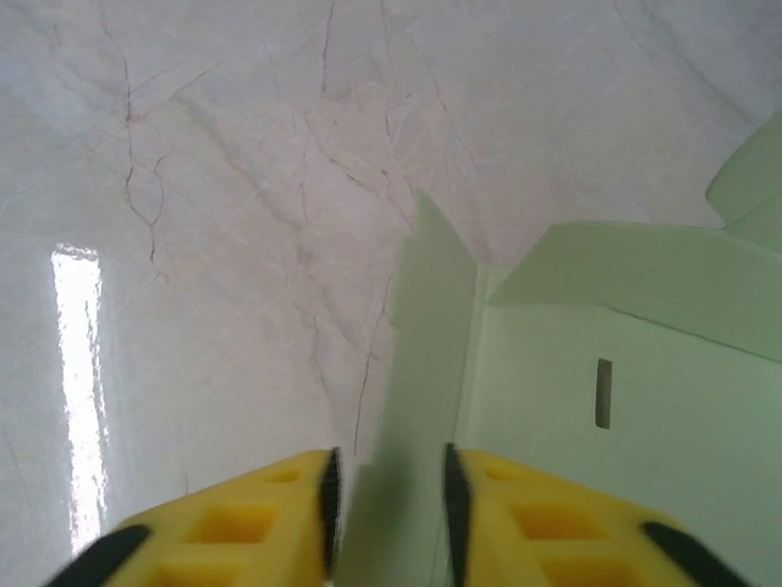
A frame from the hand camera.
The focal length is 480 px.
**Work out how far left or right the paper box seen at x=635, y=391 is from the claw.**
right 7.6 cm

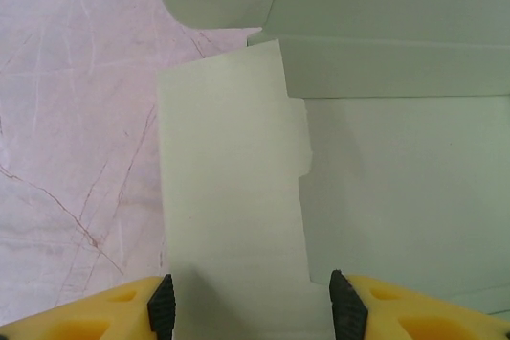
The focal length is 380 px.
**Work out how far left or right the box seen at x=234, y=212 is from the claw.**
left 0.5 cm

